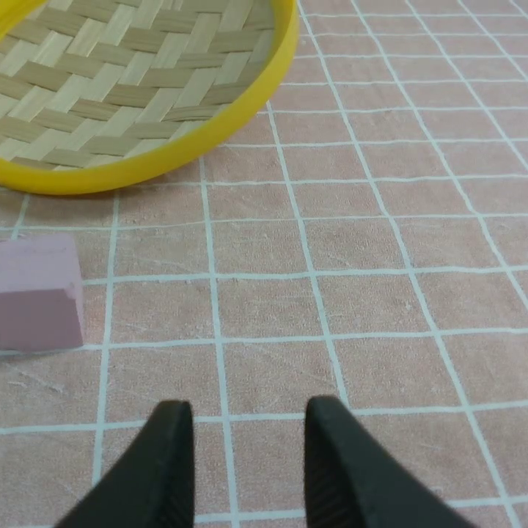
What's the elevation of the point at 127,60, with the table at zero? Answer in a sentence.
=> The point at 127,60 is 0.026 m above the table.
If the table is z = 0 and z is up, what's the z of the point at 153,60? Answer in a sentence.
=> Relative to the table, the height of the point at 153,60 is 0.030 m.
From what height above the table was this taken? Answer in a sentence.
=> The camera is 0.216 m above the table.
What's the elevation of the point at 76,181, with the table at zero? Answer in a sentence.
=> Measured up from the table, the point at 76,181 is at 0.017 m.
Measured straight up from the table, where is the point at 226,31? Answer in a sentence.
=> Relative to the table, the height of the point at 226,31 is 0.051 m.
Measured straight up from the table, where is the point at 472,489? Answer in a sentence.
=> Relative to the table, the height of the point at 472,489 is 0.000 m.
